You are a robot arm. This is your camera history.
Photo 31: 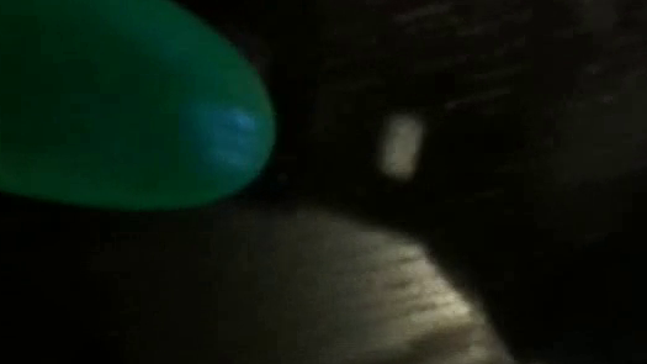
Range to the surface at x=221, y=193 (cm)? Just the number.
12.4

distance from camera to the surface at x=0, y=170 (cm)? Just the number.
11.6

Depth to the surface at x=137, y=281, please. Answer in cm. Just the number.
14.4

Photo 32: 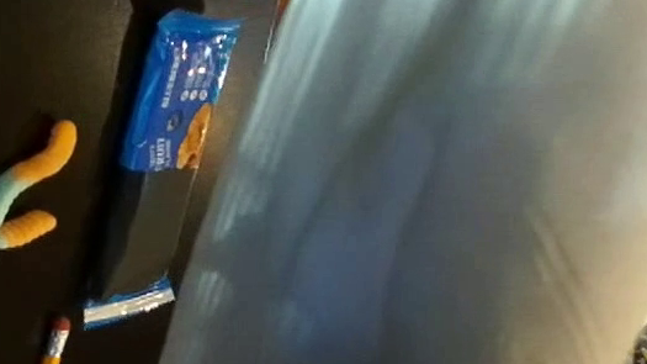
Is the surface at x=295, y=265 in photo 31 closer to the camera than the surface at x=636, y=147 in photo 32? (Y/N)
N

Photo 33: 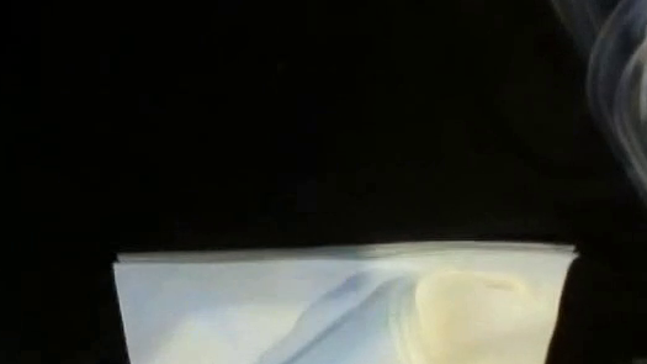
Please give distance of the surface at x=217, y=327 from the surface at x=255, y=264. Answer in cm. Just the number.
3.8

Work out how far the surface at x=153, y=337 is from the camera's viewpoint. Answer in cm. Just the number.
36.7

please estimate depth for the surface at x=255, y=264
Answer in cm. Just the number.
34.6

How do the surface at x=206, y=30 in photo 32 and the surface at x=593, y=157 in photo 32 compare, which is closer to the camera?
surface at x=593, y=157 in photo 32

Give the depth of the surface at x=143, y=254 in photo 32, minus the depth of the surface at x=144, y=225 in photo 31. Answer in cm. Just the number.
26.2

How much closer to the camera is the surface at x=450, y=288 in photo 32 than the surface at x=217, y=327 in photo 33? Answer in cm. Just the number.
24.8

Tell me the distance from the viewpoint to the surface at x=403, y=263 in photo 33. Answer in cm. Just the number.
35.1

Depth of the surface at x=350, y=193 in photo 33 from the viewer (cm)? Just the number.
32.8

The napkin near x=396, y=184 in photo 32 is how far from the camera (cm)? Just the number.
12.6

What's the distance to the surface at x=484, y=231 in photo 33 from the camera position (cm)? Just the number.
34.3

